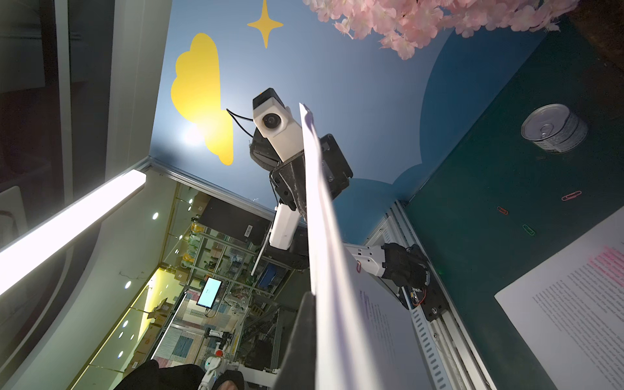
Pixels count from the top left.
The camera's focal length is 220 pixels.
> how far away is the tin can near (553, 128) from the camera in this shot
I need it in meters. Tell me briefly.
0.428m, roughly.
> Of pixel (75, 46) and pixel (394, 123), which lies nearer to the camera? Tell me briefly.
Pixel (394, 123), it seems.
> How far does the camera sit from pixel (468, 20) in meters? Tell me briefly.
0.381m.
> depth check: pixel (453, 148) beyond pixel (497, 79)? Reply YES or NO.
YES
> Which is further into the scene, pixel (80, 140) or pixel (67, 108)? Answer in a sentence.
Pixel (80, 140) is further away.
> Estimate the distance that separates the tin can near (553, 128) and pixel (67, 108). I need it in meters. Tell me briefly.
Best guess: 2.691m.
